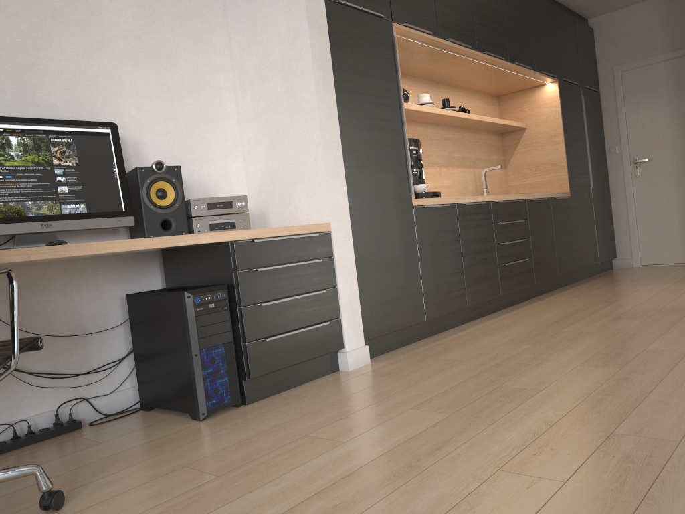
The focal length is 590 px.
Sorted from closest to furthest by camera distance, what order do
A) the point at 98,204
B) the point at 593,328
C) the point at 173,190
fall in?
1. the point at 98,204
2. the point at 173,190
3. the point at 593,328

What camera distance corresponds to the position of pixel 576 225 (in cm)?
556

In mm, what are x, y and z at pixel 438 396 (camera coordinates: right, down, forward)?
(379, 550, 2341)

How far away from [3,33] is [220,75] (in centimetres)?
110

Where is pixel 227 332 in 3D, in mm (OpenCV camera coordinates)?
(-482, 314, 2479)

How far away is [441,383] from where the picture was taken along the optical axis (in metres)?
2.53

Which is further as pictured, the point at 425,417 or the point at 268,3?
the point at 268,3

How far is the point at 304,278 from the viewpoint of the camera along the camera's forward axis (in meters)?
2.80

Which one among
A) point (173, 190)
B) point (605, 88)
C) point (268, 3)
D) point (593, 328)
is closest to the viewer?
point (173, 190)

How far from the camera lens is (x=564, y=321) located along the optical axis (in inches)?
143

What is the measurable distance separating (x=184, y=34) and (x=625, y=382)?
104 inches

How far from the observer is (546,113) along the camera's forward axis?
556 cm

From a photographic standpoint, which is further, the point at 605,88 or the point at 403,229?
the point at 605,88

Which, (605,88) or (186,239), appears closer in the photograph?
(186,239)

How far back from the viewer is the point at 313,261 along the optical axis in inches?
112

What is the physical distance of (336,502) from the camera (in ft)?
4.93

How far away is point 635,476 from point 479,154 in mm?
4310

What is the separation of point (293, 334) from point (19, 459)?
1.17m

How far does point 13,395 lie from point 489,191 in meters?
4.15

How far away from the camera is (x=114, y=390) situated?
8.74 feet

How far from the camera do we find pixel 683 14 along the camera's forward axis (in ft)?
19.1

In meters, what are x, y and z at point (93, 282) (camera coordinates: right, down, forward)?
(-1.11, 0.11, 2.64)

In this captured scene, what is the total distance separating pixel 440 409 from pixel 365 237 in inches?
48.2
